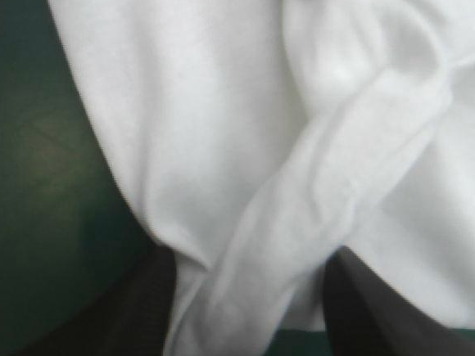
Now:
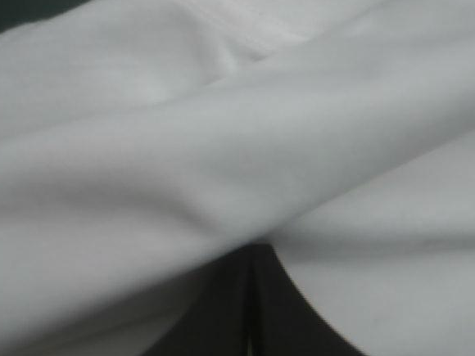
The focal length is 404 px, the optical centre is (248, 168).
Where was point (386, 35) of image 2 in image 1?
out of view
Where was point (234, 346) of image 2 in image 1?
on the gripper
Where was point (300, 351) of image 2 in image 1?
on the gripper
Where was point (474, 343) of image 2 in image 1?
out of view
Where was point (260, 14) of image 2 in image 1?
out of view
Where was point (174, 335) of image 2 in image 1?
on the gripper
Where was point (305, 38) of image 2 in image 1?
out of view
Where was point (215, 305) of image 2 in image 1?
on the gripper
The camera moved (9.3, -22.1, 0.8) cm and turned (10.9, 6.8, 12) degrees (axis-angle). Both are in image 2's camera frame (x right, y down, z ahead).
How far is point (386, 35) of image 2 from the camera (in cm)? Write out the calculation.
Match in image 1: out of view, so can't triangulate
Depth by eye ≈ 13.1 cm
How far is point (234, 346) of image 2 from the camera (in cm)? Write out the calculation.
Match in image 1: it moves with the camera, so can't triangulate
Depth by eye ≈ 7.0 cm
